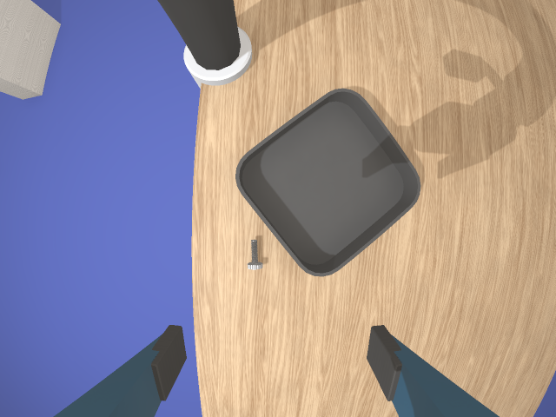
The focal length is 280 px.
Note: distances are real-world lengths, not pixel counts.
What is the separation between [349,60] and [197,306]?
396 mm

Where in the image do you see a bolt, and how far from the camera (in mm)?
[254, 257], 343 mm

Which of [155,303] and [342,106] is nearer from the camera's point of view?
[342,106]

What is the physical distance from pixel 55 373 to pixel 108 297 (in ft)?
2.63

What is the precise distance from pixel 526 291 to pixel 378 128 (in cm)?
44.8

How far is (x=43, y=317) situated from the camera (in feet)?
3.62

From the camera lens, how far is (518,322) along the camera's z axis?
0.39 metres

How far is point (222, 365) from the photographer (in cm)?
36.3

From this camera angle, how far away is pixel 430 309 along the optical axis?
37.2 centimetres

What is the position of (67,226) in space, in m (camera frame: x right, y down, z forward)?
(-1.004, 0.085, 1.086)

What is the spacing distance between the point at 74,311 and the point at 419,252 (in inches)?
59.71

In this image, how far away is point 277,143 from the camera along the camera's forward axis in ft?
1.13

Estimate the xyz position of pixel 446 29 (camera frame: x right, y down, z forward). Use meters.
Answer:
(0.283, -0.301, 0.347)

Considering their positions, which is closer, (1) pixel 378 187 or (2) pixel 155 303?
(1) pixel 378 187

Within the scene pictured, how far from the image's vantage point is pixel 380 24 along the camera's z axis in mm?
343

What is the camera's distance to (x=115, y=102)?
1065 millimetres

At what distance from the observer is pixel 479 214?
367mm

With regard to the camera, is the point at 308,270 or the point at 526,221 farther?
the point at 526,221

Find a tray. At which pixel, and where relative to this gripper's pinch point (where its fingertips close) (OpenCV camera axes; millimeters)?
(328, 182), offset (65, -95, 236)
